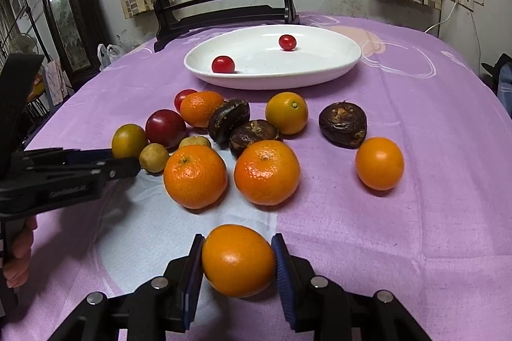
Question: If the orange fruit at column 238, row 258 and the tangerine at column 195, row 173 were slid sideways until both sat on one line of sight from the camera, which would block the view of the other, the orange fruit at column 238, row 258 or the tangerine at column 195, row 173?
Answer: the orange fruit

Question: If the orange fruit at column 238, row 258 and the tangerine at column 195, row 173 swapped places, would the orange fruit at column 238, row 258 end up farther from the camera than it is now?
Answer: yes

